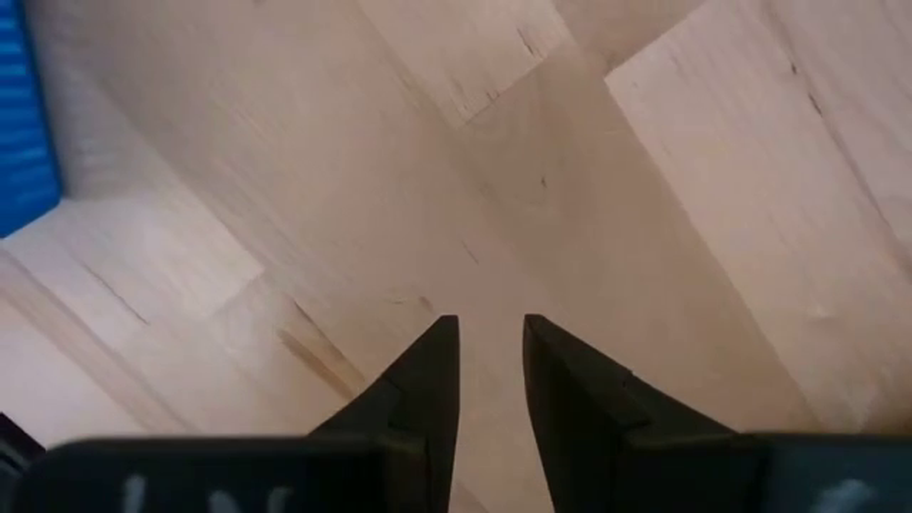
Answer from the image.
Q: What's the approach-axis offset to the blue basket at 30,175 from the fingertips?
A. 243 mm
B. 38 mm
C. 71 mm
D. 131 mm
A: C
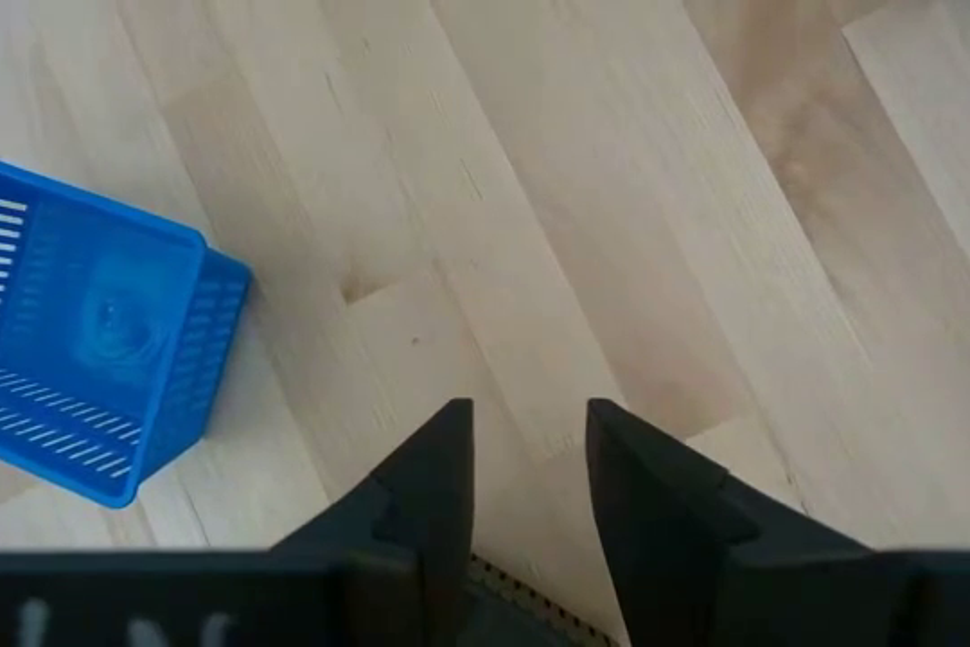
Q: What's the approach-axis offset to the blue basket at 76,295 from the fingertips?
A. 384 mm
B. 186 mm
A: B
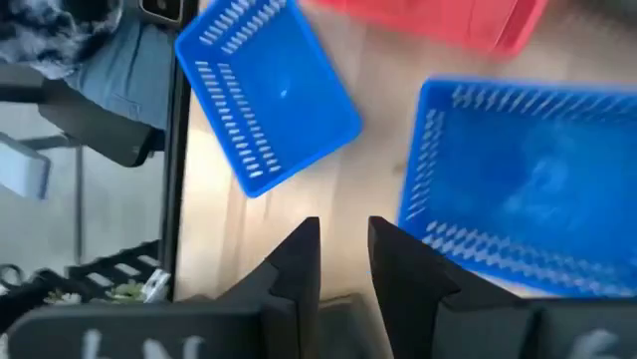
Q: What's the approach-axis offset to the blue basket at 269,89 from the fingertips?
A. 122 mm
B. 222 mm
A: B
